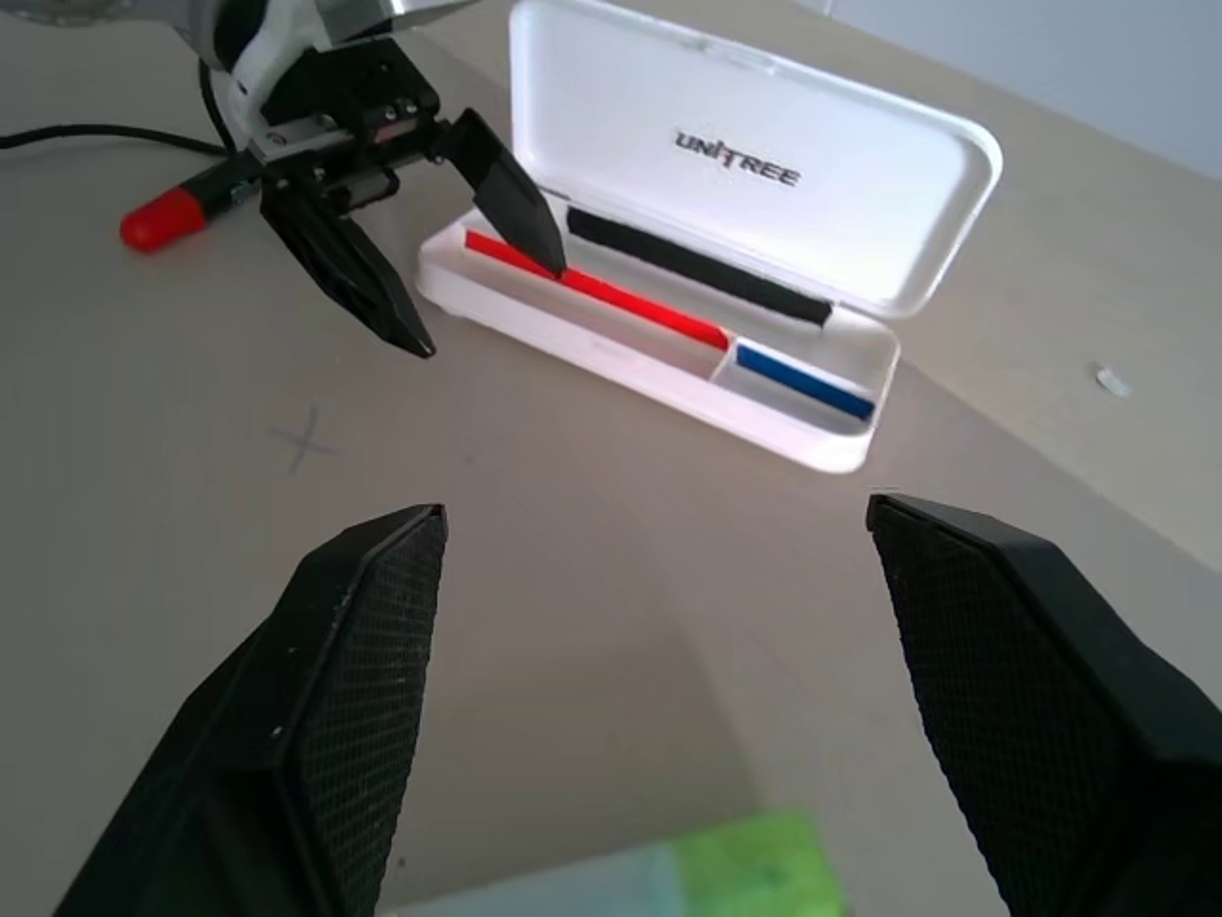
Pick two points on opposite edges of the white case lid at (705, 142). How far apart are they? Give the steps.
Real size ≈ 16.8 cm
Opposite edges: (512, 75), (965, 233)
Apparent size = √((965 - 512)² + (233 - 75)²) = 480 px
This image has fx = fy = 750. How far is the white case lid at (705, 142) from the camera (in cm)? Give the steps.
Depth = focal length × real size / apparent size = 750 × 16.8 / 480 = 26.2 cm
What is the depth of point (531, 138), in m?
0.293
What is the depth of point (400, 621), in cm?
8.3
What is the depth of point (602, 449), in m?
0.225
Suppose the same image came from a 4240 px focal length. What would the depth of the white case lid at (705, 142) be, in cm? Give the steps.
Depth = focal length × real size / apparent size = 4240 × 16.8 / 480 = 148.4 cm
